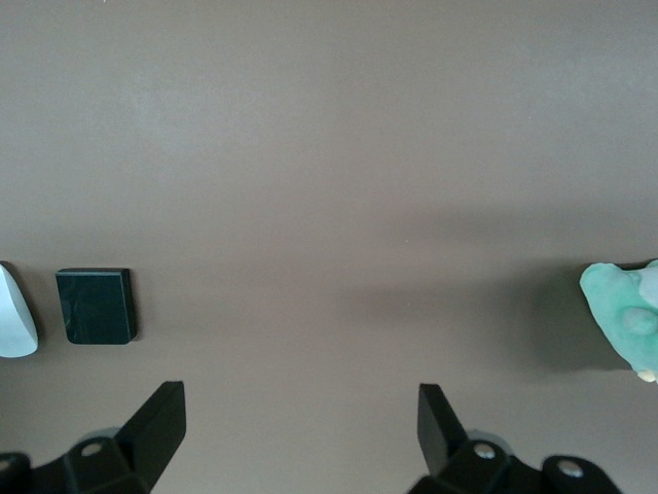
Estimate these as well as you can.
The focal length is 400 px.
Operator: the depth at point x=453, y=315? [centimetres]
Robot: 43.3cm
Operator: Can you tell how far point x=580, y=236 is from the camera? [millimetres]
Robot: 408mm
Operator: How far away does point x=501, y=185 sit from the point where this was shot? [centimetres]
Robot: 39.8cm
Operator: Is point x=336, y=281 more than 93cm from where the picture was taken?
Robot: No
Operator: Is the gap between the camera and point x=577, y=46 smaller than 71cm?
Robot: Yes
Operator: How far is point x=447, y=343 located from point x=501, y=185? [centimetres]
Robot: 17.8cm
